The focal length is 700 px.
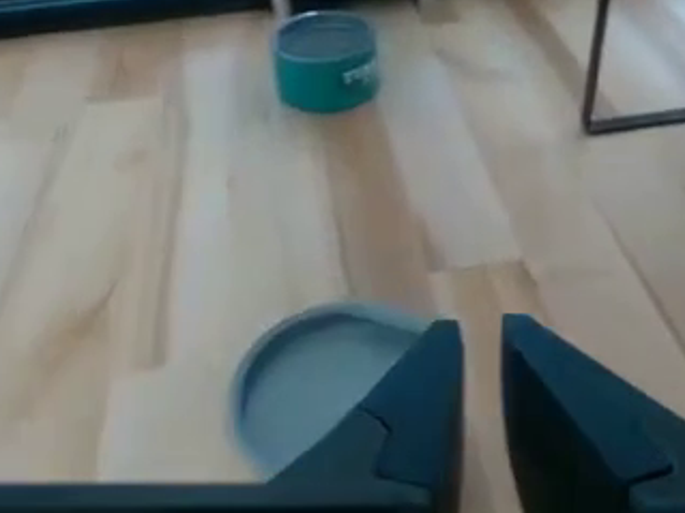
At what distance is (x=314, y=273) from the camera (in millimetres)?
313

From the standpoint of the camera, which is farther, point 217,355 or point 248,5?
point 248,5

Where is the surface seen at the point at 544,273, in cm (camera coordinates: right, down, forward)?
(8.9, 0.8, 30.0)

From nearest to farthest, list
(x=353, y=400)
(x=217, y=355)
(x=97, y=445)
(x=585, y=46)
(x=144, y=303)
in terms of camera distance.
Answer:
1. (x=353, y=400)
2. (x=97, y=445)
3. (x=217, y=355)
4. (x=144, y=303)
5. (x=585, y=46)

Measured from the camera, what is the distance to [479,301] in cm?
29.2

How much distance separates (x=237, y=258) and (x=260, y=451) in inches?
5.68

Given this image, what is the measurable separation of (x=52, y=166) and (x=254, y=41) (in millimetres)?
163

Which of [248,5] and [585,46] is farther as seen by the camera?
[248,5]

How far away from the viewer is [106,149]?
0.40 m

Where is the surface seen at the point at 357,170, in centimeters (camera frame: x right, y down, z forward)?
(0.9, -4.5, 36.4)

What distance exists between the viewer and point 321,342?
219 millimetres

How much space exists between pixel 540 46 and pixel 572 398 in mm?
414

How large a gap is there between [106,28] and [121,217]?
0.731 ft

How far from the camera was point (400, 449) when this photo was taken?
0.213 ft

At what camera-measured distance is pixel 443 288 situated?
299 millimetres

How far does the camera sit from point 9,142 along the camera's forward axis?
413mm

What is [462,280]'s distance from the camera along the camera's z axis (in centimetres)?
30.2

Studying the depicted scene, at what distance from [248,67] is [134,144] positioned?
98mm

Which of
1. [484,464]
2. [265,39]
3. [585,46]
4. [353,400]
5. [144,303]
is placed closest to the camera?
[353,400]

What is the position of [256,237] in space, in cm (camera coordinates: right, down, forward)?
(-4.0, -0.9, 33.5)

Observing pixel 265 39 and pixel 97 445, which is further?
pixel 265 39

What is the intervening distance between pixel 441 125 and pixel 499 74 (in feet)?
0.22

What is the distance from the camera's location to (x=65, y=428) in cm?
27.0
